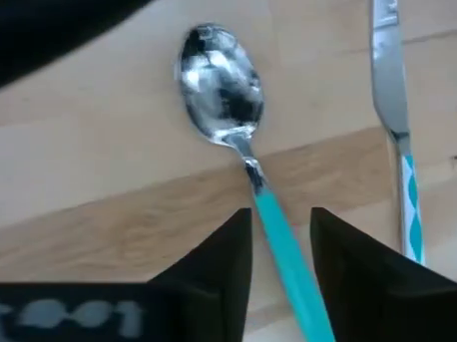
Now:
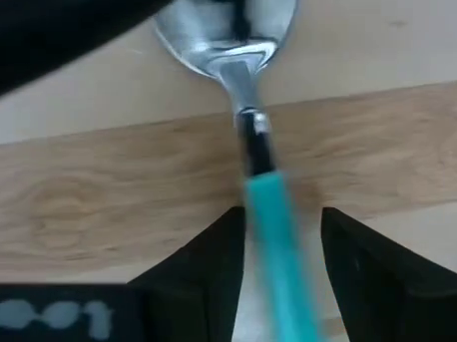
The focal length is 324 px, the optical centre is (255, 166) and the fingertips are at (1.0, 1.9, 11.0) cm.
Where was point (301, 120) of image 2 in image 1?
[275, 163]
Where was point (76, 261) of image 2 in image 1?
[141, 267]
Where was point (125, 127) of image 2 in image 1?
[170, 180]
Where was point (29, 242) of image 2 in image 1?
[115, 257]
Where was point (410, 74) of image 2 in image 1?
[329, 130]
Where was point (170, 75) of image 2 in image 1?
[197, 147]
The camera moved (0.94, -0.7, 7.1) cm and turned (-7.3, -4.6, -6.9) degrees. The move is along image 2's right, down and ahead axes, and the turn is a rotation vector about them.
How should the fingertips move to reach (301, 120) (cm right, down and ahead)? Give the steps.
Match in image 1: (275, 163)
Lens distortion: small
Corrected for the turn = (275, 163) rotated by (7.3, 4.6, 6.9) degrees = (304, 125)
Disparity in y = 125 - 120 = 5 px, too small to triangulate
Depth by eye ~ 10.2 cm
Right of the camera = (x - centre x) * depth / focal length = (301 - 255) * 10.2 / 324 = 1.4 cm
Down from the camera = (y - centre y) * depth / focal length = (120 - 166) * 10.2 / 324 = -1.4 cm
From the fingertips = (right, down, depth) - fingertips = (1.4, -1.4, 10.2) - (1.0, 1.9, 11.0) = (0.4, -3.3, -0.8) cm
Between the fingers? no
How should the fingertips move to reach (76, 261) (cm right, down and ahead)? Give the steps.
Match in image 1: (141, 267)
Lens distortion: small
Corrected for the turn = (141, 267) rotated by (7.3, 4.6, 6.9) degrees = (164, 209)
Disparity in x = 164 - 76 = 88 px
Pixels from centre = 164 - 255 = -91 px
Depth = (focal length * move right - pixels from centre * move ahead) / disparity = (324 * 0.94 - (-91) * 7.1) / 88 = (304.56 - (-646.1)) / 88 = 950.66 / 88 = 10.8 cm
Right of the camera = (x - centre x) * depth / focal length = (76 - 255) * 10.8 / 324 = -6.0 cm
Down from the camera = (y - centre y) * depth / focal length = (261 - 166) * 10.8 / 324 = 3.2 cm
From the fingertips = (right, down, depth) - fingertips = (-6.0, 3.2, 10.8) - (1.0, 1.9, 11.0) = (-7.0, 1.3, -0.2) cm
Between the fingers? no
